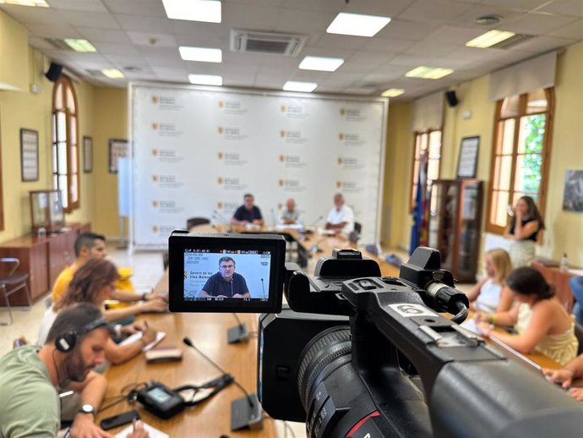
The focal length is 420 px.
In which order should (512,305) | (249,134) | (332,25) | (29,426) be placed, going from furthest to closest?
(249,134), (332,25), (512,305), (29,426)

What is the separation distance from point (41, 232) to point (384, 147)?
19.5ft

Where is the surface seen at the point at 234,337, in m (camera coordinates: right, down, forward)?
(-0.30, 0.62, 2.23)

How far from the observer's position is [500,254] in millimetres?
3240

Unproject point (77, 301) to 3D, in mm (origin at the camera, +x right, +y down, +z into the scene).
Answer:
(-1092, 420, 2166)

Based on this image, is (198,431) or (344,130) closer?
(198,431)

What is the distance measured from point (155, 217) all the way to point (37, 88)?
2.80 metres

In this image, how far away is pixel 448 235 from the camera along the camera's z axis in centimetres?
657

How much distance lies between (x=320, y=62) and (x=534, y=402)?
5874 mm

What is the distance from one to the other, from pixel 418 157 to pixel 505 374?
875 centimetres

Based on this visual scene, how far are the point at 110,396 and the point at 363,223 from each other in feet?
23.1

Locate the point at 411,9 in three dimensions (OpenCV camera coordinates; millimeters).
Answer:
(1071, -1860, 3779)

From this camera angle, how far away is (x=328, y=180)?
810 cm

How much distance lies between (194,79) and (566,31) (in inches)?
207

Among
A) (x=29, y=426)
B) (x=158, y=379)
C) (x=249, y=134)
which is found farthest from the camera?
(x=249, y=134)

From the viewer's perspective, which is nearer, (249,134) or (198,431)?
(198,431)

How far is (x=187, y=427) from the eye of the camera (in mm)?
1494

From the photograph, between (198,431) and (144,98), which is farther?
(144,98)

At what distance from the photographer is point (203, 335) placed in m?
2.29

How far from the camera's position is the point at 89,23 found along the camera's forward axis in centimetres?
443

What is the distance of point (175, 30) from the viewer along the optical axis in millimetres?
4539

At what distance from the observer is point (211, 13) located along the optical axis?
13.3 ft

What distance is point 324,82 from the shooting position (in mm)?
6973
